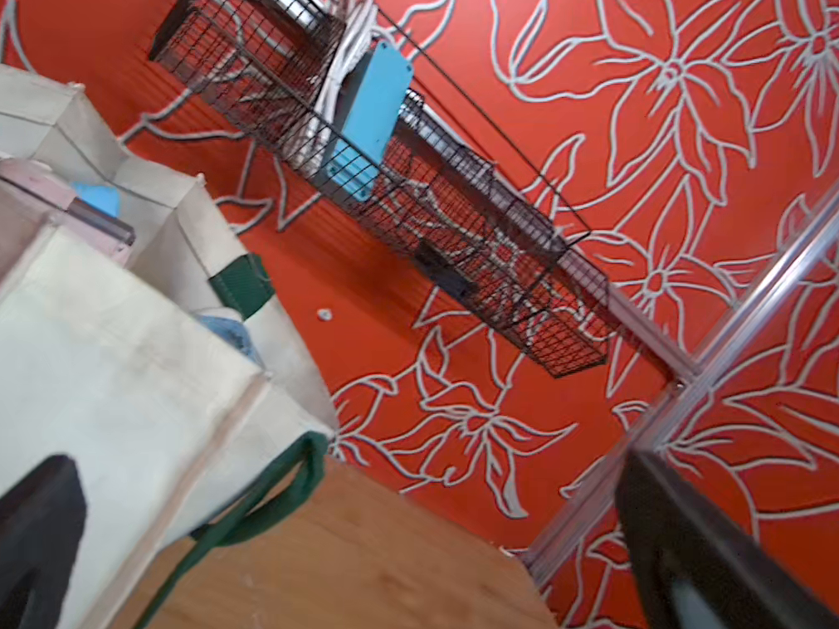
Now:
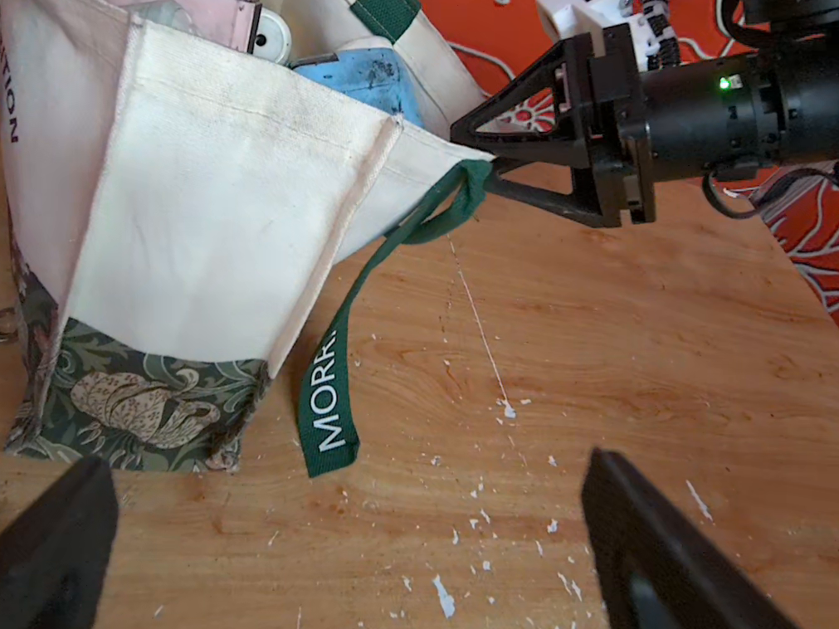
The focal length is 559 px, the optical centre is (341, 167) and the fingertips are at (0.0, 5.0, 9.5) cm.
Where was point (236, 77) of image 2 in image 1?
[123, 300]
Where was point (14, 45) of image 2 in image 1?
out of view
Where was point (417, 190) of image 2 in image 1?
[259, 463]
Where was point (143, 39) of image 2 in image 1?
[50, 239]
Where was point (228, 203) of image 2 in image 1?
[65, 443]
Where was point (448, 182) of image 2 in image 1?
[290, 458]
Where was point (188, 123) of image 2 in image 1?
[55, 338]
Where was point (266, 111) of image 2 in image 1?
[141, 342]
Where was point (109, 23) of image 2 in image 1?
[12, 218]
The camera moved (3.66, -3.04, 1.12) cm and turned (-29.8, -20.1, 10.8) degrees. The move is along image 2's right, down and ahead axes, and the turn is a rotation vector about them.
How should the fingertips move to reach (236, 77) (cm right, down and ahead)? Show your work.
Same point in image 1: (123, 300)
Lens distortion: small
Corrected for the turn = (123, 300) rotated by (29.8, 20.1, -10.8) degrees = (331, 20)
Disparity in x = 331 - 236 = 95 px
Pixels from centre = 331 - 341 = -10 px
Depth = (focal length × move right - pixels from centre × move ahead) / disparity = (559 × 3.66 - (-10) × 1.12) / 95 = (2045.94 - (-11.2)) / 95 = 2057.14 / 95 = 21.7 cm
Right of the camera ≈ -4.1 cm
Down from the camera ≈ -3.3 cm
From the fingertips = (right, down, depth) - fingertips = (-4.1, -3.3, 21.7) - (0.0, 5.0, 9.5) = (-4.1, -8.3, 12.2) cm
Between the fingers? no
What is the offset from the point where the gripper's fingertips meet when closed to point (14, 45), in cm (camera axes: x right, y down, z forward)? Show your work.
Same point in image 1: out of view, so can't triangulate
Estimated depth ≈ 25.3 cm
Right of the camera ≈ -14.9 cm
Down from the camera ≈ -5.2 cm
From the fingertips = (right, down, depth) - fingertips = (-14.9, -5.2, 25.3) - (0.0, 5.0, 9.5) = (-14.9, -10.2, 15.8) cm
Between the fingers? no
